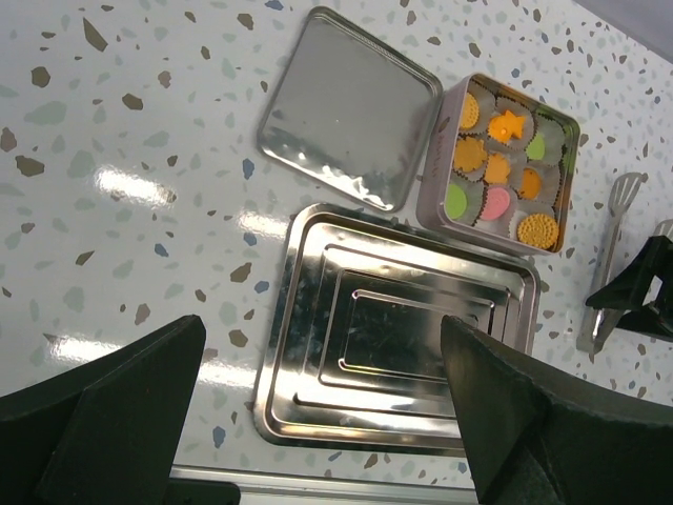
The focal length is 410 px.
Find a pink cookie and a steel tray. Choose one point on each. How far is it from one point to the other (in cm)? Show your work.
Pink cookie: at (496, 205), depth ≈ 50.8 cm
Steel tray: at (351, 374), depth ≈ 45.9 cm
Gap across the image ≈ 26.6 cm
Depth gap = 50.8 − 45.9 = 4.9 cm
Distance = √(gap across the image² + depth gap²) = √(26.6² + 4.9²) = 27.0 cm
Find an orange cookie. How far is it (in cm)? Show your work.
Position in the image: (538, 230)
Edge pixels: (520, 224), (558, 236)
Apparent size = √((558 − 520)² + (236 − 224)²) = 40 px
True size ≈ 4.8 cm
Distance = focal length × true size ÷ apparent size = 410 × 4.8 ÷ 40 = 49.2 cm
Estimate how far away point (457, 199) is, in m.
0.496
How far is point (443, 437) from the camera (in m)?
0.497
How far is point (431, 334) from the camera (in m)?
0.498
